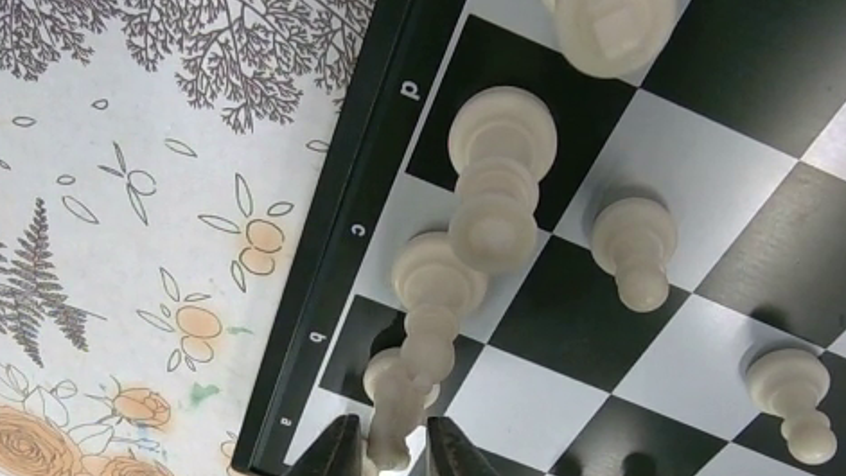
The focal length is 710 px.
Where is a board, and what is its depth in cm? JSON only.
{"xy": [823, 18], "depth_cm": 10.9}
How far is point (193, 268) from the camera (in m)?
0.181
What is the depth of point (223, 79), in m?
0.148
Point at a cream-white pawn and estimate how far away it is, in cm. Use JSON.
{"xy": [787, 381], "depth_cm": 14.4}
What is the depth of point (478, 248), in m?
0.099
